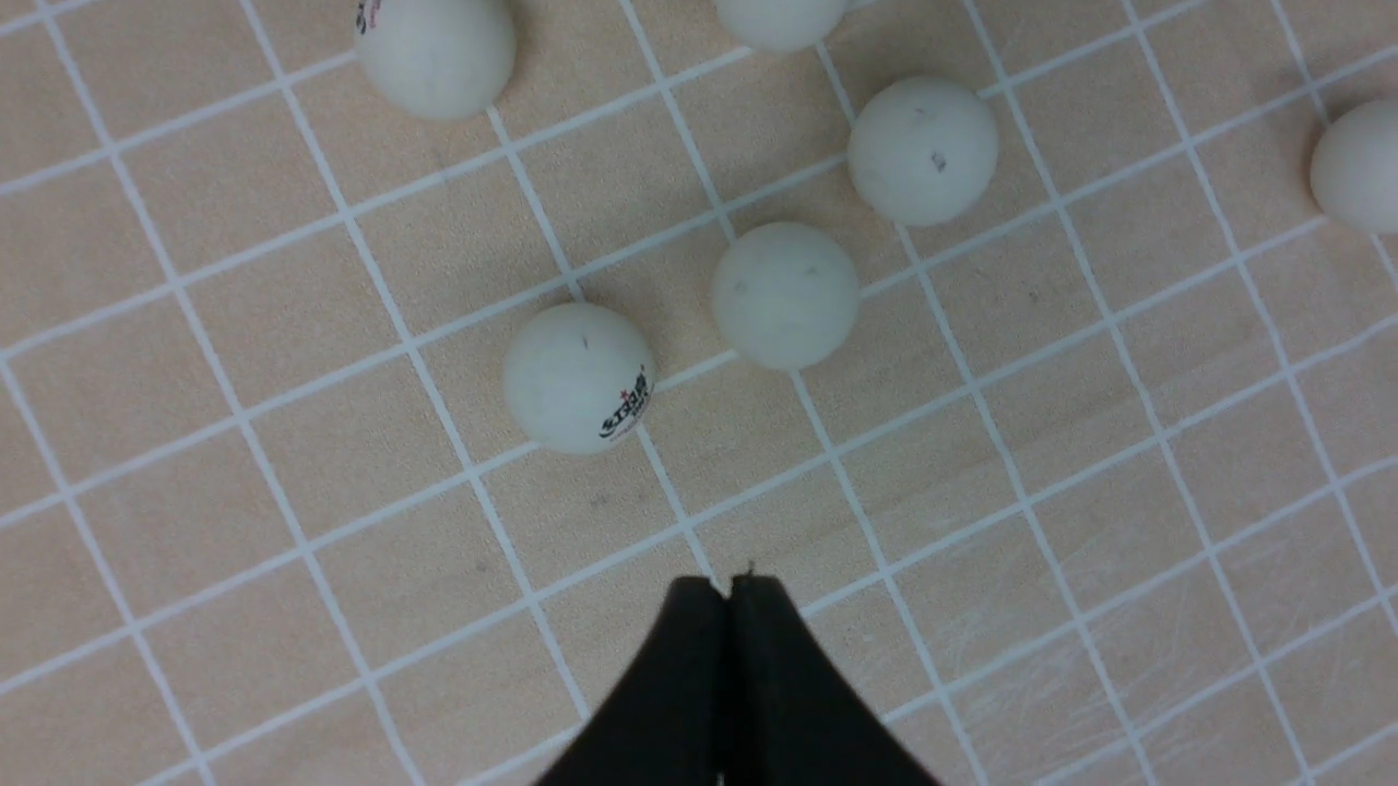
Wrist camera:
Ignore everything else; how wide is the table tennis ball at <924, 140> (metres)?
0.039
